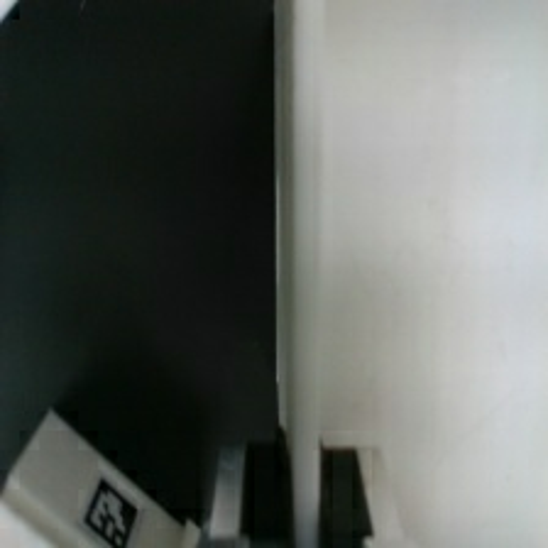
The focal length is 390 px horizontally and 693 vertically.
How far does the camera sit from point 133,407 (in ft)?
0.65

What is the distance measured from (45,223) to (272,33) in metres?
0.12

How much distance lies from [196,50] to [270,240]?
0.193 feet

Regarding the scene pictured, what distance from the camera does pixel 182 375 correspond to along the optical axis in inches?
7.74

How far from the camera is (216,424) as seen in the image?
7.92 inches

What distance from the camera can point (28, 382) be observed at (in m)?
0.20

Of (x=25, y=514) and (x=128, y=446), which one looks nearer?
(x=25, y=514)

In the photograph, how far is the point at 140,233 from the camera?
18.5 cm

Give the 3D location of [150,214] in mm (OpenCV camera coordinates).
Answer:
(-61, -15, 184)

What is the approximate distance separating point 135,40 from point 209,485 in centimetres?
13.0

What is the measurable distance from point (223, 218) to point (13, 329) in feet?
0.36

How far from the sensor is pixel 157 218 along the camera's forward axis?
0.18 m

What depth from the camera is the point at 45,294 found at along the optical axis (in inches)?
7.45

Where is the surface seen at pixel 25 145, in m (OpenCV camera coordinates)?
(-0.116, -0.032, 0.178)

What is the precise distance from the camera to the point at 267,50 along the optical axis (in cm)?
17.3

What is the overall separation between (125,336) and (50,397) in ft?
0.14

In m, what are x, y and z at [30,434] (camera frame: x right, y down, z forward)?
(-0.128, 0.048, 0.201)

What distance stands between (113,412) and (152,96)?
0.304ft

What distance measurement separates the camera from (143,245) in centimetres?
18.6
